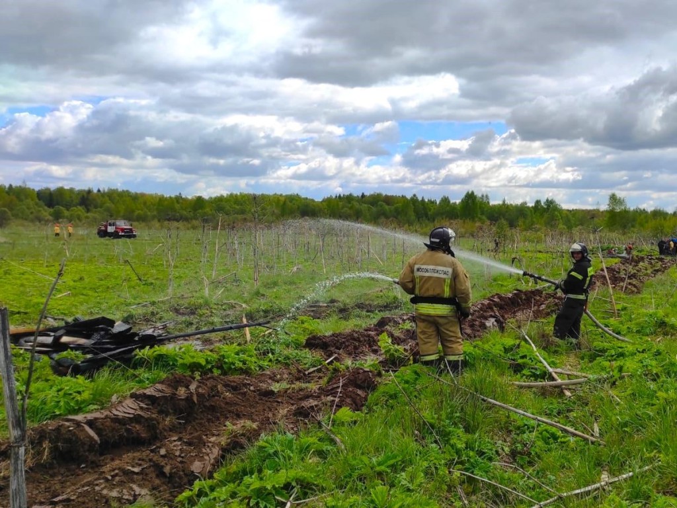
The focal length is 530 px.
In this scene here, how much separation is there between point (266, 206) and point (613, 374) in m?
15.5

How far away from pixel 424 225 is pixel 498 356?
145 feet

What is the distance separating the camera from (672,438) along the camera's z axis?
4.51 metres

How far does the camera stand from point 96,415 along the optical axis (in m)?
4.97

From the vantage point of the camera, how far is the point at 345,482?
166 inches

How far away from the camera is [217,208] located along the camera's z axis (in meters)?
49.7

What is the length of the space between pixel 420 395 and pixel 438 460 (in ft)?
4.39

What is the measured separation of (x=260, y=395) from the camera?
636 cm

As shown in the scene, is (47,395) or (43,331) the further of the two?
(43,331)

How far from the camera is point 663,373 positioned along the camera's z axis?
622cm

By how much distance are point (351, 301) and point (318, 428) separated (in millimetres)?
8964

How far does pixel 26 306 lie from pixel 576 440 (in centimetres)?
1199

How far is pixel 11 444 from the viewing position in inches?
117

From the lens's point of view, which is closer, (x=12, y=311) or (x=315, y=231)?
(x=12, y=311)

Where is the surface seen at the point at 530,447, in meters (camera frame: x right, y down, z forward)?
(1.79, 1.80, 4.94)

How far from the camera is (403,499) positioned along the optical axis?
3771 millimetres

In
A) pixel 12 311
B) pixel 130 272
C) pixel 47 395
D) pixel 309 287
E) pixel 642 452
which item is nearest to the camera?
pixel 642 452

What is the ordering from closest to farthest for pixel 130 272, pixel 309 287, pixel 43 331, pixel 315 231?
pixel 43 331 < pixel 309 287 < pixel 130 272 < pixel 315 231

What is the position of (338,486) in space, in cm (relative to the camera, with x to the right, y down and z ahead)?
(0, 184, 421)

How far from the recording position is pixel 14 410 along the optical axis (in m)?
2.96

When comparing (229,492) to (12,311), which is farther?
(12,311)

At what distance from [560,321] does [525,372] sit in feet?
9.24

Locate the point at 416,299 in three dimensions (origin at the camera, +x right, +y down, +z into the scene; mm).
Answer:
(1016, 592, 6941)
